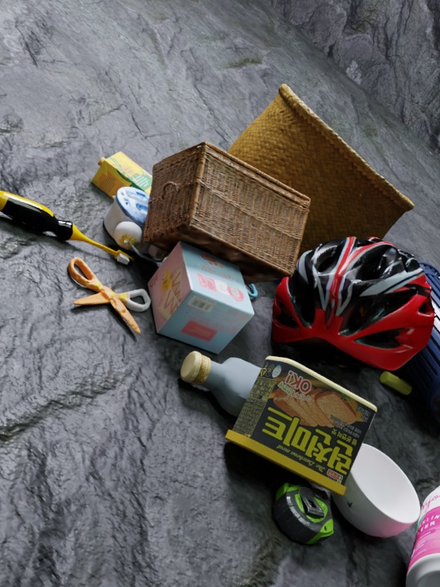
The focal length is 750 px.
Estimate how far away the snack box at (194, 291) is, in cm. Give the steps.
Edge pixels: (150, 278), (247, 323)
True span across the view ≈ 13.0 cm
Span in pixels = √((247 − 150)² + (323 − 278)²) = 107 px
Distance = focal length × true span / span in pixels = 750 × 13.0 / 107 = 91.1 cm
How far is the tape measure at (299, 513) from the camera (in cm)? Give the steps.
Edge pixels: (272, 513), (332, 514)
True span across the view ≈ 6.1 cm
Span in pixels = √((332 − 272)² + (514 − 513)²) = 60 px
Distance = focal length × true span / span in pixels = 750 × 6.1 / 60 = 76.2 cm
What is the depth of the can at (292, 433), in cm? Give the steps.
Edge pixels: (247, 396), (359, 451)
True span across the view ≈ 13.3 cm
Span in pixels = √((359 − 247)² + (451 − 396)²) = 125 px
Distance = focal length × true span / span in pixels = 750 × 13.3 / 125 = 79.8 cm
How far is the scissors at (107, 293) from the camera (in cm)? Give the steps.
Edge pixels: (67, 267), (148, 308)
True span across the view ≈ 10.6 cm
Span in pixels = √((148 − 67)² + (308 − 267)²) = 91 px
Distance = focal length × true span / span in pixels = 750 × 10.6 / 91 = 87.4 cm
